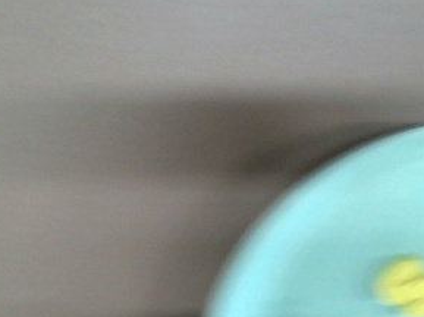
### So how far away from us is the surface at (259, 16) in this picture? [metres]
Somewhere near 0.204 m.

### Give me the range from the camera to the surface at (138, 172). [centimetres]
Somewhere near 21.9 cm.

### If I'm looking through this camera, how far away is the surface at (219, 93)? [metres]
Close to 0.210 m.

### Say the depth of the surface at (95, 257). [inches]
It's about 9.0 in away.

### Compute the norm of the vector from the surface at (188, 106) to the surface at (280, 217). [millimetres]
53 mm

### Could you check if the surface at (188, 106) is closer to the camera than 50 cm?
Yes

